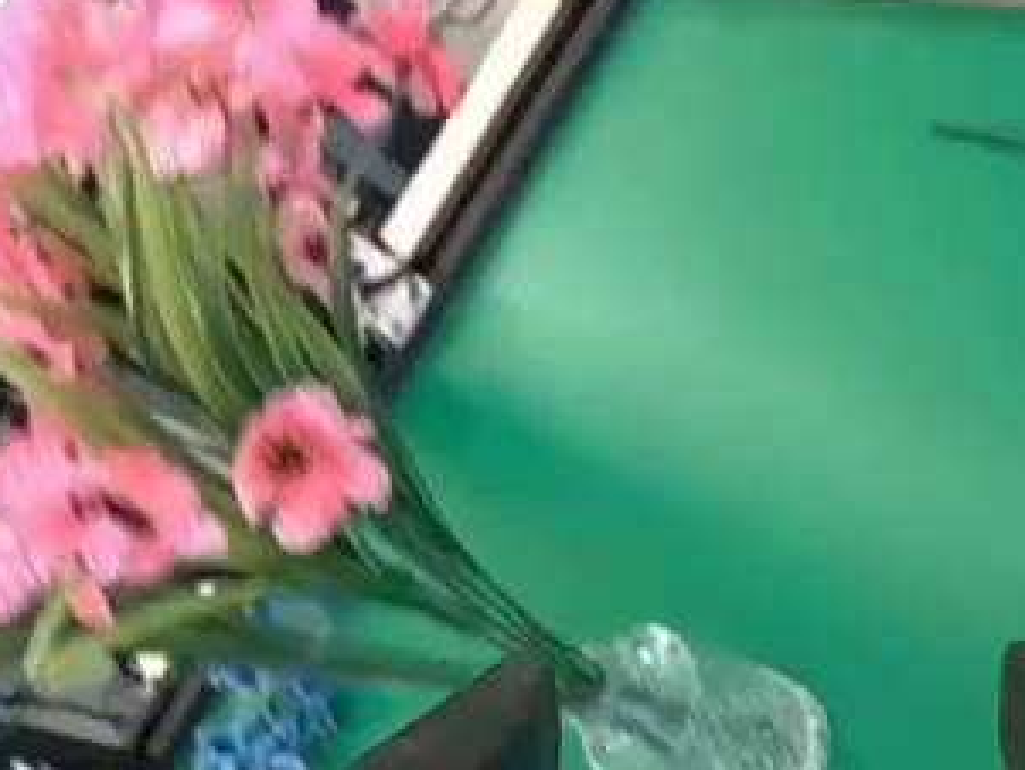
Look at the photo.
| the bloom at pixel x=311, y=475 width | 2.8 cm |
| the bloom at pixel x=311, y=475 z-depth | 21.7 cm |
